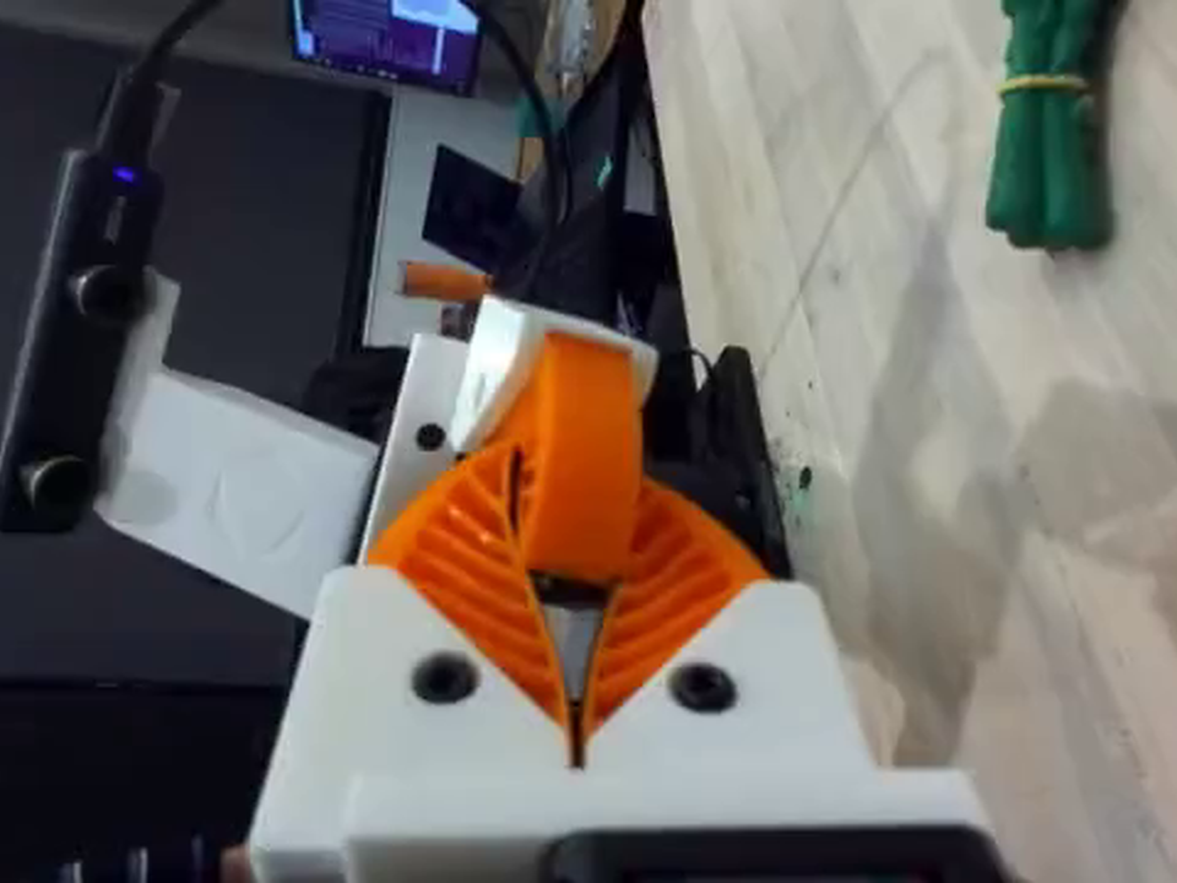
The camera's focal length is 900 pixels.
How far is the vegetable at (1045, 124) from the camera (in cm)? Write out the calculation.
Actual span: about 2.8 cm
Opposite edges: (1000, 124), (1103, 125)
Span in the image = sqrt((1103 - 1000)^2 + (125 - 124)^2) = 103 px
Distance = focal length * actual span / span in the image = 900 * 2.8 / 103 = 24.5 cm
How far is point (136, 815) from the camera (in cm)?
141.4
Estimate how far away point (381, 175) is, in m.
1.933
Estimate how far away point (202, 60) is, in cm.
187.3
